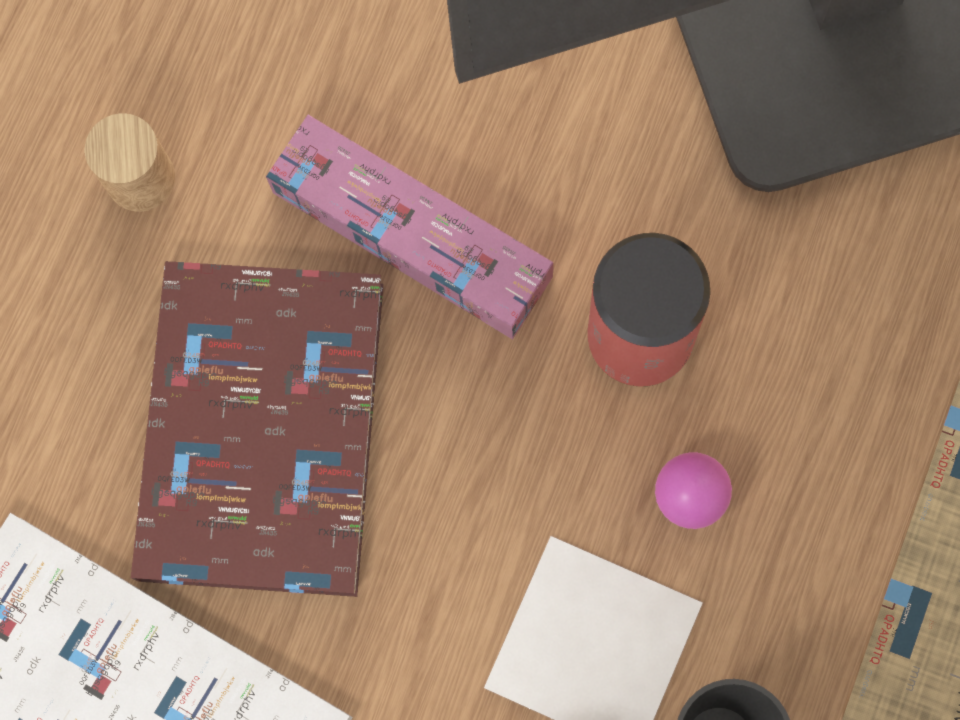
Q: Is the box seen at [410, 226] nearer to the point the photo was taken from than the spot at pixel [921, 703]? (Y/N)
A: Y.
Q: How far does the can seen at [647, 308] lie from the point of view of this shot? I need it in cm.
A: Approx. 109.5 cm.
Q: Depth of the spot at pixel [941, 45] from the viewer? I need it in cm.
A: Approx. 124.1 cm.
